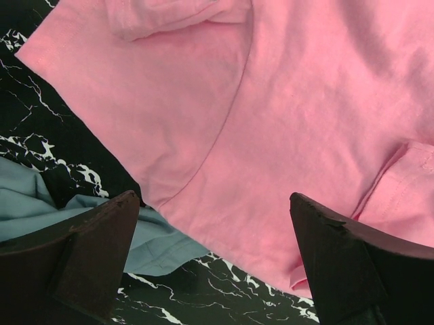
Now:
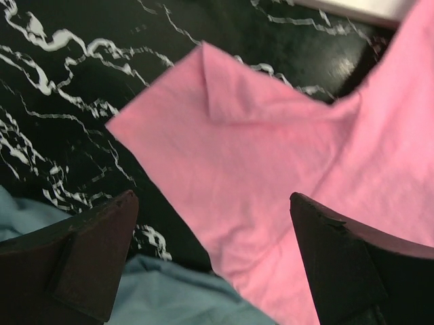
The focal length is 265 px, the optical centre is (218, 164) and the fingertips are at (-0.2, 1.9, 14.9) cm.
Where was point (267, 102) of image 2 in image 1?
[157, 3]
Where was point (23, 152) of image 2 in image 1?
out of view
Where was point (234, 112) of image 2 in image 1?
[130, 21]
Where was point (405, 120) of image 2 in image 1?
[306, 16]
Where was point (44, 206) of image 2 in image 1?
out of view
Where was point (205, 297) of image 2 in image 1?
[145, 231]
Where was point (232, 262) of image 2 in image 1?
[159, 191]
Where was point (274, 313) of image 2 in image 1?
[204, 239]
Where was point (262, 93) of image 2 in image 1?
out of view
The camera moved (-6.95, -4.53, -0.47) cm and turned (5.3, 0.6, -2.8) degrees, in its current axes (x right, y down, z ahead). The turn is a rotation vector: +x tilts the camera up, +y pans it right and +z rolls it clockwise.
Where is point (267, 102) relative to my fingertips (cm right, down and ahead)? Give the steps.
Same point in image 1: (157, 3)
Lens distortion: small
Without the rotation = (157, 3) rotated by (-5.3, -0.6, 2.8) degrees = (164, 32)
Shift in x = 164 - 267 = -103 px
Pixels from centre = 164 - 218 = -54 px
Depth = (focal length * move right - pixels from centre * move ahead) / shift = (265 * (-6.95) - (-54) * (-0.47)) / (-103) = (-1841.75 - 25.38) / (-103) = -1867.13 / (-103) = 18.1 cm
Right of the camera = (x - centre x) * depth / focal length = (267 - 218) * 18.1 / 265 = 3.3 cm
Down from the camera = (y - centre y) * depth / focal length = (102 - 164) * 18.1 / 265 = -4.2 cm
From the fingertips = (right, down, depth) - fingertips = (3.3, -4.2, 18.1) - (-0.2, 1.9, 14.9) = (3.5, -6.1, 3.2) cm
Would the fingertips close on that exact spot? no
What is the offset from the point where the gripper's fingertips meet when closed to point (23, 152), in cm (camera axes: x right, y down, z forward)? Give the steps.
Same point in image 1: out of view, so can't triangulate
Estimated depth ≈ 27.9 cm
Right of the camera ≈ -20.8 cm
Down from the camera ≈ -1.3 cm
From the fingertips = (right, down, depth) - fingertips = (-20.8, -1.3, 27.9) - (-0.2, 1.9, 14.9) = (-20.6, -3.2, 13.0) cm
Would the fingertips close on that exact spot? no
